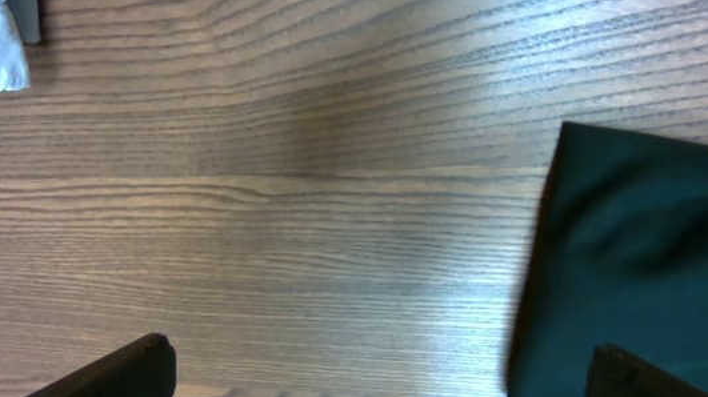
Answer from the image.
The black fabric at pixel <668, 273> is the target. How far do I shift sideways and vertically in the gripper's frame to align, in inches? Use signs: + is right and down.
6, 3
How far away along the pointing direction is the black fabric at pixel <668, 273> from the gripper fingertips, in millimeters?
131
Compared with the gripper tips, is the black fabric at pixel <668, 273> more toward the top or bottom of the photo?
top
